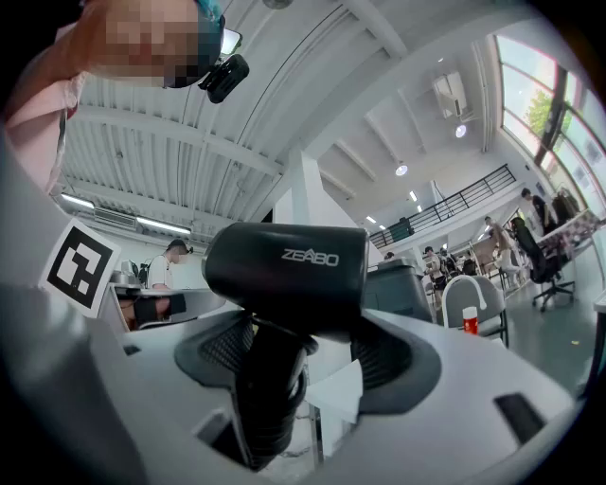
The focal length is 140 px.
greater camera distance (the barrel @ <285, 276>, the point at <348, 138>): The point at <348, 138>
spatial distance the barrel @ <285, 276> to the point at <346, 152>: 5.33 m
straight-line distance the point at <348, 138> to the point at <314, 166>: 3.74 m
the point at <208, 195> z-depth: 2.16 m
